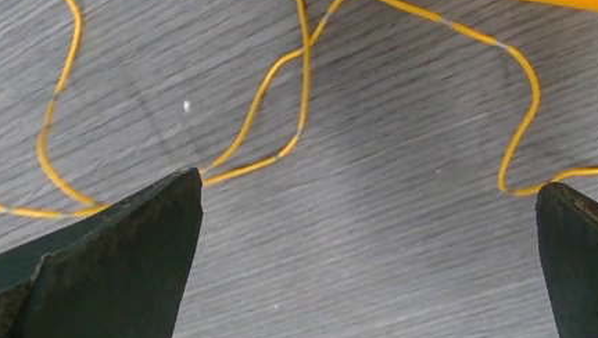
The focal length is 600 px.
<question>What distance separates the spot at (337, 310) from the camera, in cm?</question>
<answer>Roughly 20.1 centimetres.</answer>
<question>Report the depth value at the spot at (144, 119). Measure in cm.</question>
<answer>It's 20.2 centimetres away.</answer>
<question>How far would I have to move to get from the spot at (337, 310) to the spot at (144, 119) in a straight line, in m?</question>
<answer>Looks like 0.089 metres.</answer>
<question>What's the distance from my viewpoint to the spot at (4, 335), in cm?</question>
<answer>About 7.9 centimetres.</answer>
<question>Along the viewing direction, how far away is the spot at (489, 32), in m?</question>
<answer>It's 0.155 metres away.</answer>
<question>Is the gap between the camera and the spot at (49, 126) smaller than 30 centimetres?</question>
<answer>Yes.</answer>
